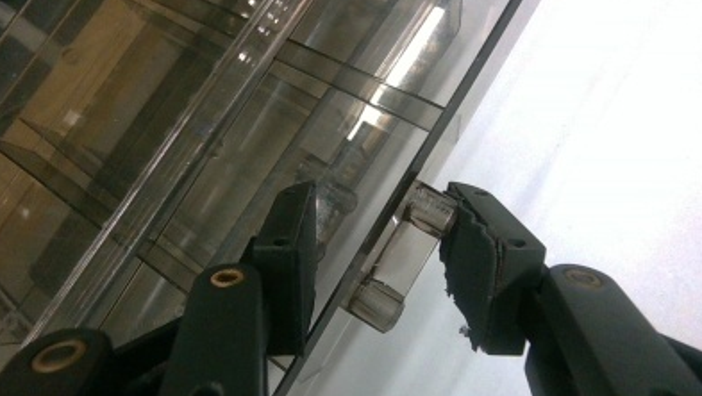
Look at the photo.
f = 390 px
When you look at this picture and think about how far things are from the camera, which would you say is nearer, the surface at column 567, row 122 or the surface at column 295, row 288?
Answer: surface at column 295, row 288
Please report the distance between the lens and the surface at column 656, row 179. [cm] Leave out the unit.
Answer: 16.0
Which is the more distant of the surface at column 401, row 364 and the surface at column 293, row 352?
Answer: surface at column 401, row 364
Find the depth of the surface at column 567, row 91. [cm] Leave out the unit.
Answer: 17.6
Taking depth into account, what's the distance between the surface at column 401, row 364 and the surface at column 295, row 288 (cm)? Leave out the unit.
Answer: 11.0
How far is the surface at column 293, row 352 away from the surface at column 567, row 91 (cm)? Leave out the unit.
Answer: 16.7
